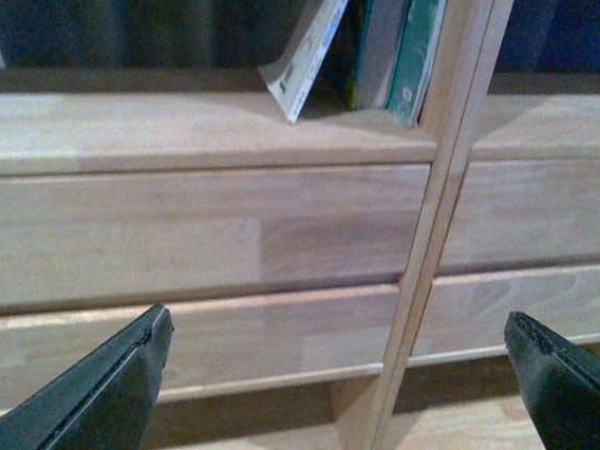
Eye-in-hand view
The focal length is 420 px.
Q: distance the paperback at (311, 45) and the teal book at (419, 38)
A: 0.099 m
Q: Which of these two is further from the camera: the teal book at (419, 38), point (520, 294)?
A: point (520, 294)
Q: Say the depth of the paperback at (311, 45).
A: 0.398 m
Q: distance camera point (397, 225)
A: 0.432 m
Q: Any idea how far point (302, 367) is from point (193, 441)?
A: 0.389 m
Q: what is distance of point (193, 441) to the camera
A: 0.776 m
